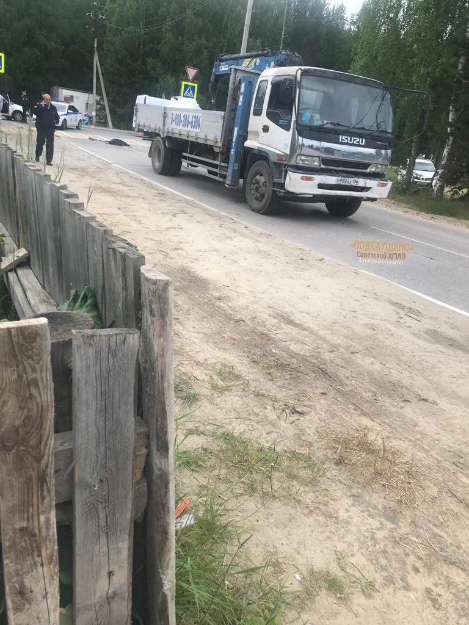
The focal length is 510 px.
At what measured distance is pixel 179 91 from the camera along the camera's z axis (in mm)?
40812

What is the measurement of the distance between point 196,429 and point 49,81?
4698 cm

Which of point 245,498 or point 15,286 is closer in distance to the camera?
point 245,498

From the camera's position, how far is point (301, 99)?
8969 mm

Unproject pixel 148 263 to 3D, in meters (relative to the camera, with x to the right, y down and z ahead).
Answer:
(-1.00, -0.57, 5.92)

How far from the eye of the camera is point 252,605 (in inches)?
76.9

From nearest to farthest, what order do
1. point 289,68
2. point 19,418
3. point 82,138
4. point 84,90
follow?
point 19,418 < point 289,68 < point 82,138 < point 84,90

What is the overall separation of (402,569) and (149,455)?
4.73ft

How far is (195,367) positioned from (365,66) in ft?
66.6

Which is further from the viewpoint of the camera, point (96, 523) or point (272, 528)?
point (272, 528)

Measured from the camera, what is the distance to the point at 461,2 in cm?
1620

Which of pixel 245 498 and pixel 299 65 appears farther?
pixel 299 65

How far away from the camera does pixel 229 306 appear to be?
5.04 metres

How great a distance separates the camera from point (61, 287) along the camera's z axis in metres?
3.12

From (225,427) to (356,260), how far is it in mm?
5240

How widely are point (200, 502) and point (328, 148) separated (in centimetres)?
803

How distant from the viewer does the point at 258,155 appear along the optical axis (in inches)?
412

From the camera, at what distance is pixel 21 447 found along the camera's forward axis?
129 centimetres

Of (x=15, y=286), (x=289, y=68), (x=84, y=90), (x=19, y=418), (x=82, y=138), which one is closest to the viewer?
(x=19, y=418)

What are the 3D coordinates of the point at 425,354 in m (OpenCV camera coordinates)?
(1.72, 0.38, 4.59)

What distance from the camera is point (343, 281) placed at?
638cm

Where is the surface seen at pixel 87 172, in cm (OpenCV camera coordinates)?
(-356, -338, 1224)

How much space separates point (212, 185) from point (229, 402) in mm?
11337
